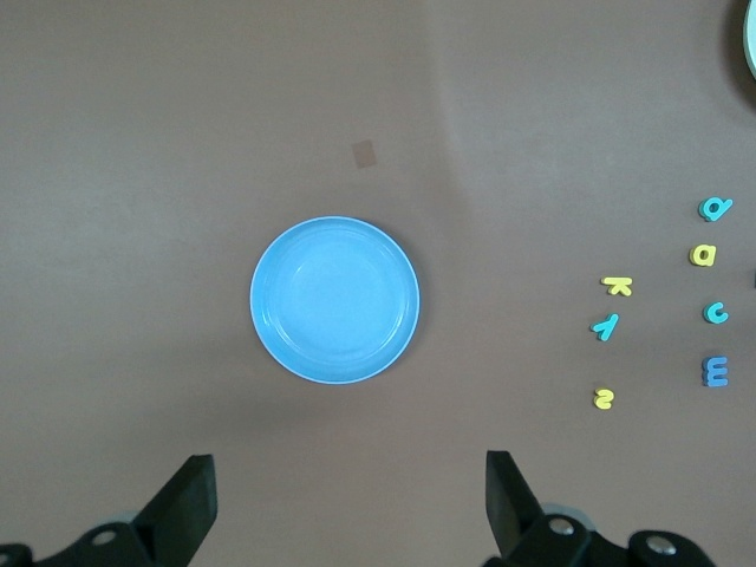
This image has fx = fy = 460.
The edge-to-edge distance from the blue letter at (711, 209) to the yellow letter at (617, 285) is 4.2 inches.
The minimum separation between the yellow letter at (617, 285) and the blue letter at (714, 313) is 3.5 inches.
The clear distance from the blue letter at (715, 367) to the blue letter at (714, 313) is 1.6 inches.
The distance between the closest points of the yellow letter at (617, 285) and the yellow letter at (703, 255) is 2.8 inches.
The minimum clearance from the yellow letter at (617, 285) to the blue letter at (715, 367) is 4.9 inches.
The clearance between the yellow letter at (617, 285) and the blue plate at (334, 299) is 8.7 inches.
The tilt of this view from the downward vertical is 6°.
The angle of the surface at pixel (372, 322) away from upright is 87°.
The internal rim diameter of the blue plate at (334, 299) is 7.3 inches.
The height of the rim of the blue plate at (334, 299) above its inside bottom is 0.7 inches.
